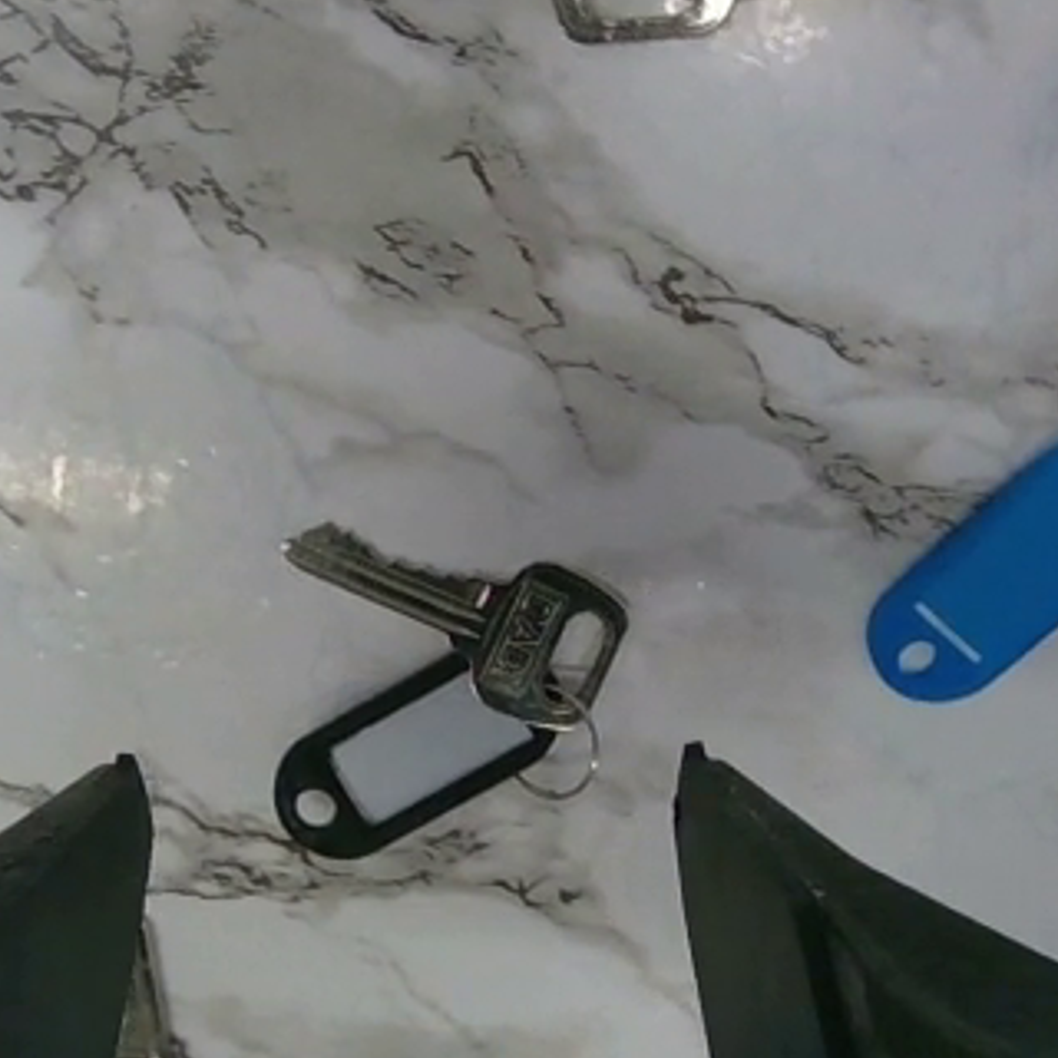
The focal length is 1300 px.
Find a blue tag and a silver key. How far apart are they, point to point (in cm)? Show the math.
Blue tag: at (1053, 540), depth ≈ 18.7 cm
Silver key: at (507, 626), depth ≈ 19.8 cm
Difference in the image plane ≈ 8.0 cm
Depth difference = 19.8 - 18.7 = 1.1 cm
Straight-line distance = √(difference in the image plane² + depth difference²) = √(8.0² + 1.1²) = 8.1 cm
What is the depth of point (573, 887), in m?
0.219
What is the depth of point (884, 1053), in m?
0.077
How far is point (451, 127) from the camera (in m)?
0.174
